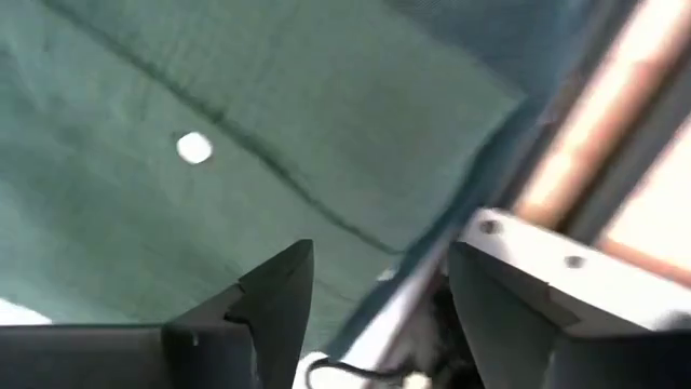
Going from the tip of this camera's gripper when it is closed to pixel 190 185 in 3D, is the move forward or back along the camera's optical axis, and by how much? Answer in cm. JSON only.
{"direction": "forward", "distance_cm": 7.6}

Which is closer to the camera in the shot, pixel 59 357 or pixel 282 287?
pixel 59 357

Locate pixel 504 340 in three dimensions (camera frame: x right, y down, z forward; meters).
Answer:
(0.034, 0.031, 0.074)

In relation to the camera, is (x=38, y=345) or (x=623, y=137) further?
(x=623, y=137)

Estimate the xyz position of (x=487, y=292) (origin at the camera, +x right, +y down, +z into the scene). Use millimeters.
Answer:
(32, 22, 80)

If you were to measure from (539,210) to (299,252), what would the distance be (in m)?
0.129

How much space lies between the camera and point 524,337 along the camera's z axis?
0.067 metres

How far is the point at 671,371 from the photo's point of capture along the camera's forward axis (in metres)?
0.040

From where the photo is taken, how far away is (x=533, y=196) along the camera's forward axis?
0.166 meters

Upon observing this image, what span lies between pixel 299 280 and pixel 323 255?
10.2 cm

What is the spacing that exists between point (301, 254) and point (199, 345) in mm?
51

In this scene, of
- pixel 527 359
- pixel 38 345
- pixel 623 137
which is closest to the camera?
pixel 38 345

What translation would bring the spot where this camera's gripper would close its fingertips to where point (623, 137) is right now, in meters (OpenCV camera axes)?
(0.113, -0.045, 0.046)

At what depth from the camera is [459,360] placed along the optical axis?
0.588 feet

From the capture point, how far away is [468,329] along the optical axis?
0.301 ft

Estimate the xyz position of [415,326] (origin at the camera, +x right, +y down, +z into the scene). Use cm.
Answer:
(3.9, 7.4, 19.7)

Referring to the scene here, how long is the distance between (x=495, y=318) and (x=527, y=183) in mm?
107

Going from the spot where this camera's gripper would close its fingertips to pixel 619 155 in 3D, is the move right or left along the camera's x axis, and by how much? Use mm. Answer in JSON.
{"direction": "right", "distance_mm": 113}

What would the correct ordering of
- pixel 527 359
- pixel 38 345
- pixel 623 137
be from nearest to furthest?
pixel 38 345
pixel 527 359
pixel 623 137

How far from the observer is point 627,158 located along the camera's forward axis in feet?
0.514

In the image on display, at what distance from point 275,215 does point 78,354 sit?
5.89 inches

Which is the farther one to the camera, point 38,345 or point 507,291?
point 507,291

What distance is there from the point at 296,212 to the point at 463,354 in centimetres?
11.3

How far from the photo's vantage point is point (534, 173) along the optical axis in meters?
0.163

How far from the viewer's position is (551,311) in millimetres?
63

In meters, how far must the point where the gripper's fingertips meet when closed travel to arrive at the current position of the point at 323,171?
0.071

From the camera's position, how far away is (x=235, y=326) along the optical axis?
0.056 m
